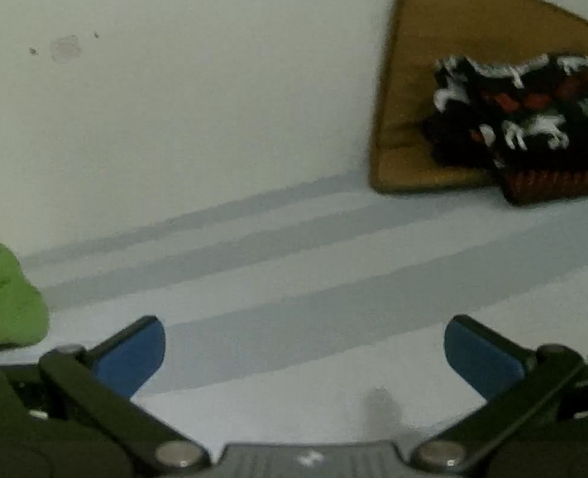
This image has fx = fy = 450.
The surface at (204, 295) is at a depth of 13.4 in.
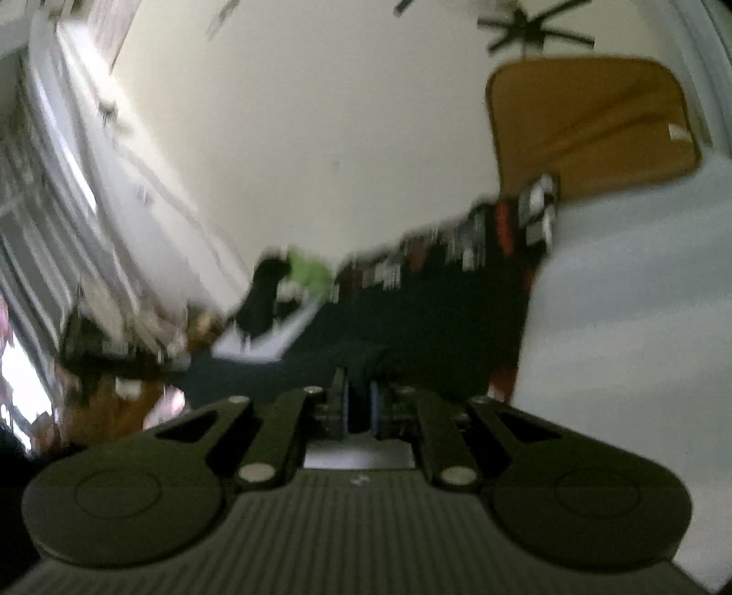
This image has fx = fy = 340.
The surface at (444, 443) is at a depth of 2.7 in.
